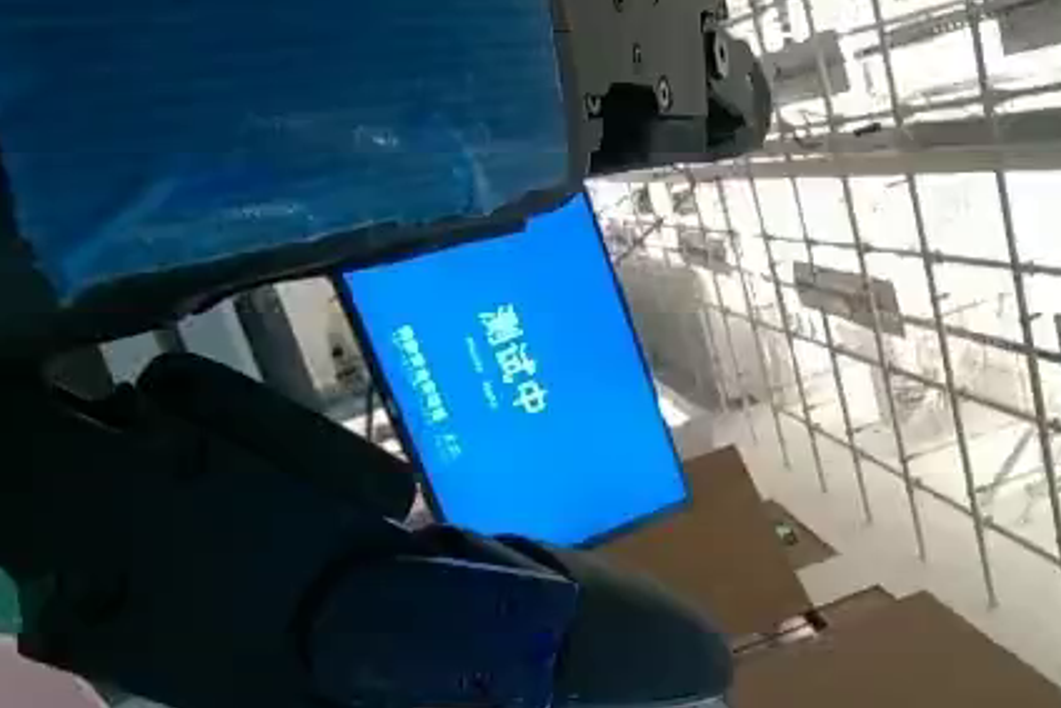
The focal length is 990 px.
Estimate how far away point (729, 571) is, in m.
3.675
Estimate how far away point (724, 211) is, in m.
5.930
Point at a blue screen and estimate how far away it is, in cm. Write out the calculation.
Position in the image: (519, 394)
Edge pixels: (402, 430), (641, 348)
Apparent size = √((641 − 402)² + (430 − 348)²) = 253 px
Real size ≈ 32.1 cm
Distance = focal length × real size / apparent size = 990 × 32.1 / 253 = 125.6 cm
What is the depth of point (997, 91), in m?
3.605
